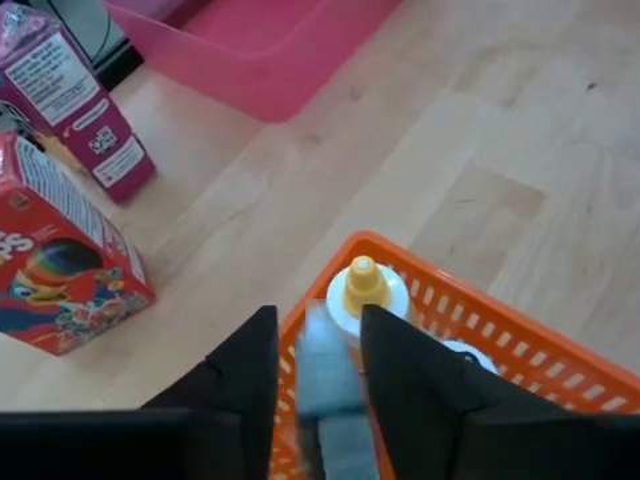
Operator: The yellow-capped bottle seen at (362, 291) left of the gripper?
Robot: no
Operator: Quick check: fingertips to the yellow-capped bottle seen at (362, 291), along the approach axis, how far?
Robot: about 17 millimetres
